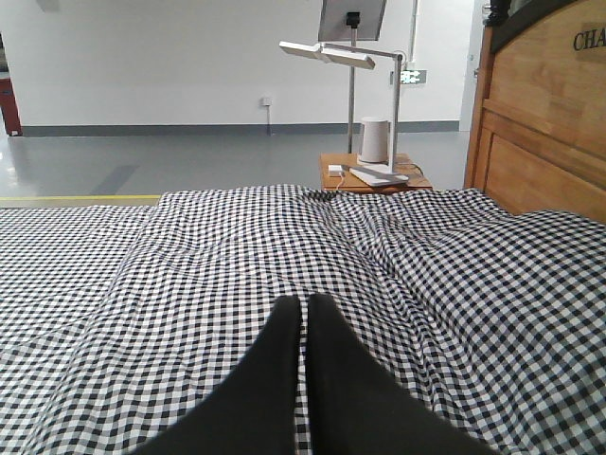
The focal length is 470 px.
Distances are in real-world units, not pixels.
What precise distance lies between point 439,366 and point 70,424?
0.53 meters

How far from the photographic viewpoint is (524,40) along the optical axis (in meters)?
1.21

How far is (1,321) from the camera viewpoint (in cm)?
93.3

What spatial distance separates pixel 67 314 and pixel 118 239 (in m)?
0.37

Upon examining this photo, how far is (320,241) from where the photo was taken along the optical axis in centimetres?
106.3

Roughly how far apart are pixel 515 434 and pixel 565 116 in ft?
2.40

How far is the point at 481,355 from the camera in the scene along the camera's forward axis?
0.72 meters

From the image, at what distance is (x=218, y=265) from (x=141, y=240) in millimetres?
290

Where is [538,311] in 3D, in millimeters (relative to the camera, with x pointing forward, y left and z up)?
(696, -350, -148)

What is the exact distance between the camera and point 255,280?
0.90m

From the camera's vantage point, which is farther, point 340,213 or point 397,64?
point 397,64

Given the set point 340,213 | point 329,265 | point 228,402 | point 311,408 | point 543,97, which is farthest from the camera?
point 340,213

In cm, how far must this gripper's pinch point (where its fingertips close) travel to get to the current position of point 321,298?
1.4

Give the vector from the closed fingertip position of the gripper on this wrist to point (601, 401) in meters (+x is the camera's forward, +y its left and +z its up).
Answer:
(0.425, -0.349, -0.191)

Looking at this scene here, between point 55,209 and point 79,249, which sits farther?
point 55,209

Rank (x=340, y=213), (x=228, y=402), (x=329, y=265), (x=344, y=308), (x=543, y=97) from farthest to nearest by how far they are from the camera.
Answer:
(x=340, y=213) → (x=543, y=97) → (x=329, y=265) → (x=344, y=308) → (x=228, y=402)

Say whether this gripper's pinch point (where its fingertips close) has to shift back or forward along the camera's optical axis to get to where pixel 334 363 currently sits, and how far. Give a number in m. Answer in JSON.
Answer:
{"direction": "back", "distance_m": 0.037}

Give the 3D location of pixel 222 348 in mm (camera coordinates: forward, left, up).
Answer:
(719, 123, -210)

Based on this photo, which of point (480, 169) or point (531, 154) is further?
point (480, 169)

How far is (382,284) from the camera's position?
983mm

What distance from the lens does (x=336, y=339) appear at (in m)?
0.09

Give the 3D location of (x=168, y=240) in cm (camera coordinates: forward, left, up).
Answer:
(116.3, 33.3, -7.1)

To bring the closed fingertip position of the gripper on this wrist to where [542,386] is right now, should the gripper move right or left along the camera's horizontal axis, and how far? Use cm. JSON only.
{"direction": "right", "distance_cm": 31.4}

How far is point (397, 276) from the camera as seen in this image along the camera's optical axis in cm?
98.9

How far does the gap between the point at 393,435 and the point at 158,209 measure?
1349 millimetres

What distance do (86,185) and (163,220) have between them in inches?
94.60

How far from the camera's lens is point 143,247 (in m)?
1.11
